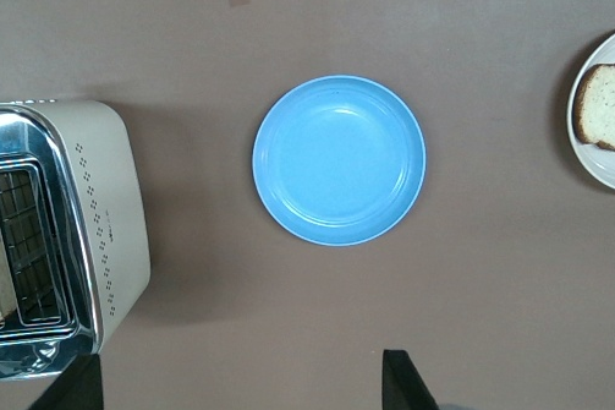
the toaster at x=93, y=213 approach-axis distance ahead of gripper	269 mm.
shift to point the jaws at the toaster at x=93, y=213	156 mm left; 9 mm up.
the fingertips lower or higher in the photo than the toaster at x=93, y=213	Lower.
